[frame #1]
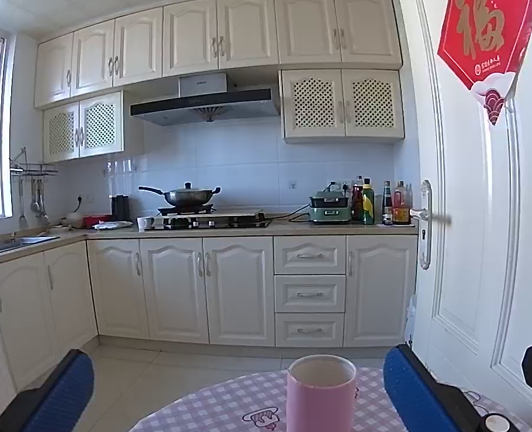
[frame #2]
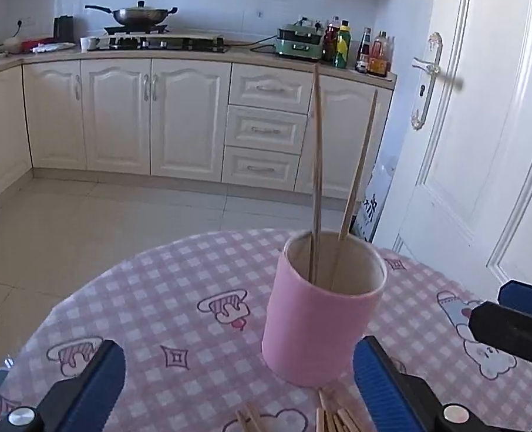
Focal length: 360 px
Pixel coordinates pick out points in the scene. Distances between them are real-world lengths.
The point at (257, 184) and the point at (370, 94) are 0.8m apart.
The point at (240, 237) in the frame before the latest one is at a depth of 2.0m.
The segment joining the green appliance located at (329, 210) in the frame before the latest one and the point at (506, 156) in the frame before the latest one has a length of 1.5m.
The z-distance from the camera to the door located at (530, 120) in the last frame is 0.5m.
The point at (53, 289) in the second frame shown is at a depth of 1.2m.
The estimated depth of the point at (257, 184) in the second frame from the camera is 2.0m.
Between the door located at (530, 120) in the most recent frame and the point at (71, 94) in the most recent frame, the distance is 2.0m.
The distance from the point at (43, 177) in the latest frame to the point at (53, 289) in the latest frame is 1.1m.
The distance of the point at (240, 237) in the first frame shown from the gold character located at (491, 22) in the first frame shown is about 1.7m.
